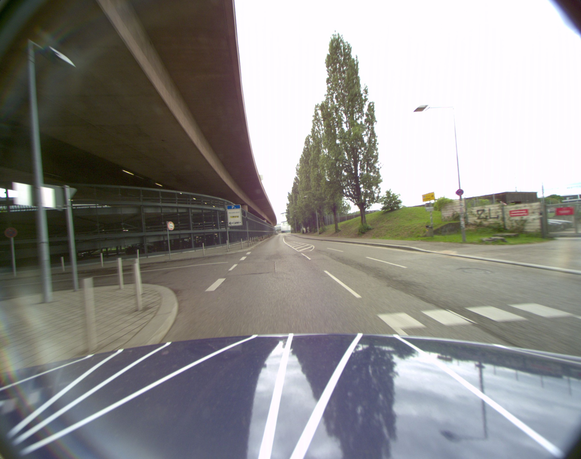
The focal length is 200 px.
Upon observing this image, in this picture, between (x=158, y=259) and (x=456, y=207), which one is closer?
(x=158, y=259)

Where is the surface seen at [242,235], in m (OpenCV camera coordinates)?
(-8.14, 0.62, 33.95)

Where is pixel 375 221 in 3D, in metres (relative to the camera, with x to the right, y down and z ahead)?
(11.43, -1.36, 27.91)

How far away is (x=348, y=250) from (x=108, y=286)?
1195 cm

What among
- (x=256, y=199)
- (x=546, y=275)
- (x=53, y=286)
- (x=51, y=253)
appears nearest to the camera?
(x=546, y=275)

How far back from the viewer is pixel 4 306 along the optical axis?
5.35 m

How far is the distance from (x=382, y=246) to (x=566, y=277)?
9.20 metres

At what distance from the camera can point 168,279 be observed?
8162 millimetres

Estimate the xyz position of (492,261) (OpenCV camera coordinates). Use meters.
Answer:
(7.27, 1.07, 7.39)

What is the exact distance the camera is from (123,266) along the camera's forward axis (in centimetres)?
1332

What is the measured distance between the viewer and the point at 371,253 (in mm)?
11472

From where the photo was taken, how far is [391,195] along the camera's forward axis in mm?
29152

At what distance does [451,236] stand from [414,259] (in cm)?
931

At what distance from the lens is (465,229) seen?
15.8 metres

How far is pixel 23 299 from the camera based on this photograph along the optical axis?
6600 millimetres

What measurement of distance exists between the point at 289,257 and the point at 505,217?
14.9 metres

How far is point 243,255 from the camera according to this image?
1524 cm

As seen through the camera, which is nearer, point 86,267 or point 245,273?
point 245,273

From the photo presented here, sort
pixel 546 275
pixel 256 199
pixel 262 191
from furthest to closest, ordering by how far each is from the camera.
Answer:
pixel 256 199, pixel 262 191, pixel 546 275

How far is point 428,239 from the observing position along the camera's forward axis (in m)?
15.1

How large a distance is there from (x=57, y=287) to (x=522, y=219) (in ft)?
81.7

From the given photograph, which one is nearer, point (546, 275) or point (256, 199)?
point (546, 275)

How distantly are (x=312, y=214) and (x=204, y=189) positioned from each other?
105 ft
